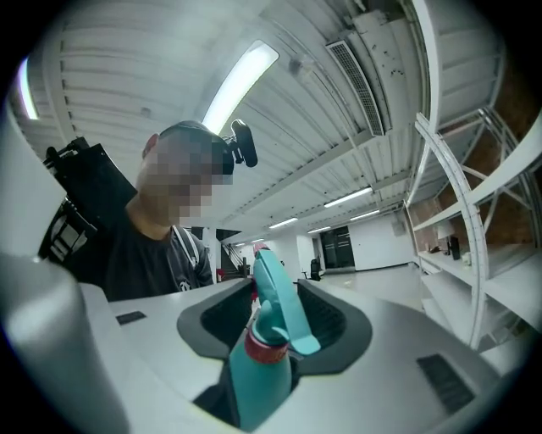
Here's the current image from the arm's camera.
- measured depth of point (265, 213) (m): 4.4
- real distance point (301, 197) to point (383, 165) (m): 2.2
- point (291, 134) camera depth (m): 1.6
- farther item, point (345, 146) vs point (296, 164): point (296, 164)
